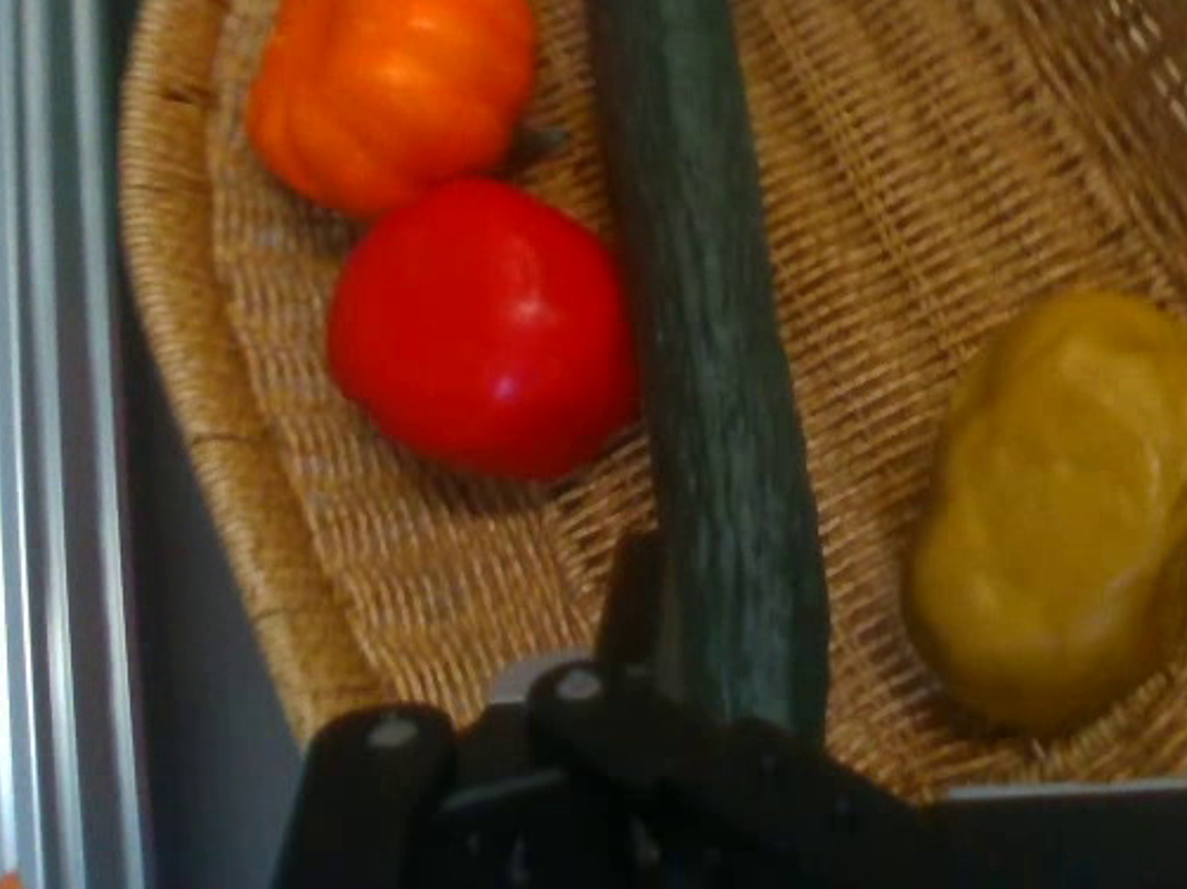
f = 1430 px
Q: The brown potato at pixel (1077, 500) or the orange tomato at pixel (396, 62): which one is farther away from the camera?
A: orange tomato
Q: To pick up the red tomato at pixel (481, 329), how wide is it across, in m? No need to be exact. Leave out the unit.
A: 0.08
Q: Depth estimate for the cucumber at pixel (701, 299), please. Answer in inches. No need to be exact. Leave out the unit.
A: 13
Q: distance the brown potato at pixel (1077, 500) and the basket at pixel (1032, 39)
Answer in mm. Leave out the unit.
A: 129
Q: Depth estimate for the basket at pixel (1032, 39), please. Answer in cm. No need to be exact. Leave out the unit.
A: 36
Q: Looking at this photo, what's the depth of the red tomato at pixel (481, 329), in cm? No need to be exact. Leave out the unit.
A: 33
